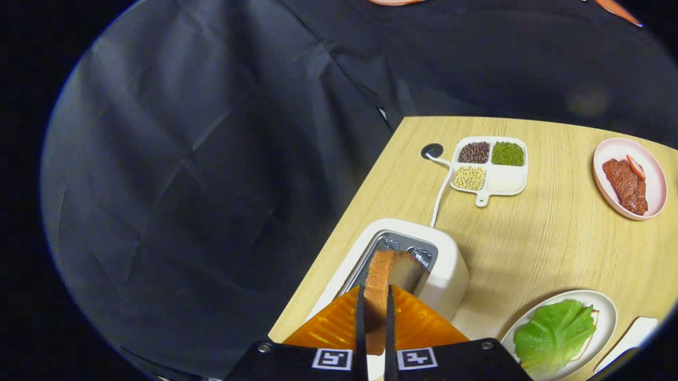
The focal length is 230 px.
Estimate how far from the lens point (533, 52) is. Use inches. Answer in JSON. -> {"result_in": 12.0}
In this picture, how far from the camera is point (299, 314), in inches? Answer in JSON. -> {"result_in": 17.9}
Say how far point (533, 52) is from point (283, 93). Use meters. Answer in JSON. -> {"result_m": 0.825}
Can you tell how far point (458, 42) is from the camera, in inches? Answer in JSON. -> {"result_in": 17.7}
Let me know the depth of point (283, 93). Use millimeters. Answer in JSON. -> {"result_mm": 792}
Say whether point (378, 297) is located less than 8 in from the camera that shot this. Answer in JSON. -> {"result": true}
